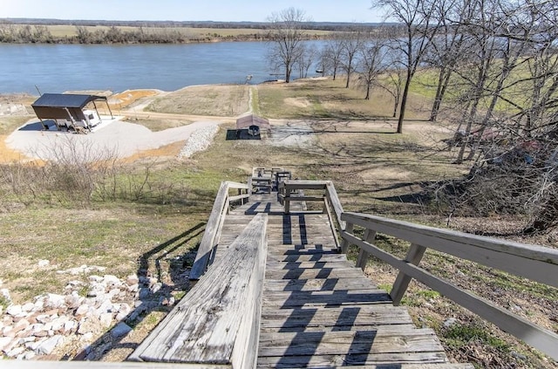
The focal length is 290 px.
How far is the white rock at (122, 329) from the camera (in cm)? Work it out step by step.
Opposite edges: (113, 337), (127, 324)
True span: about 21.8 cm
Apparent span = sqrt((127 - 113)^2 + (337 - 324)^2) = 19 px
Distance from the camera = focal length * true span / apparent span = 290 * 21.8 / 19 = 332.7 cm
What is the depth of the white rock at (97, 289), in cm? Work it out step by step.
Opposite edges: (88, 292), (104, 292)
True span: about 22.5 cm
Apparent span = 104 - 88 = 16 px
Distance from the camera = focal length * true span / apparent span = 290 * 22.5 / 16 = 407.8 cm
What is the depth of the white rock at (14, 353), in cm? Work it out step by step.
Opposite edges: (5, 352), (25, 350)
True span: about 20.0 cm
Apparent span = sqrt((25 - 5)^2 + (352 - 350)^2) = 20 px
Distance from the camera = focal length * true span / apparent span = 290 * 20.0 / 20 = 290.0 cm
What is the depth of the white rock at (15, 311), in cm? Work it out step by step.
Opposite edges: (6, 310), (22, 310)
True span: about 20.0 cm
Apparent span = 22 - 6 = 16 px
Distance from the camera = focal length * true span / apparent span = 290 * 20.0 / 16 = 362.5 cm
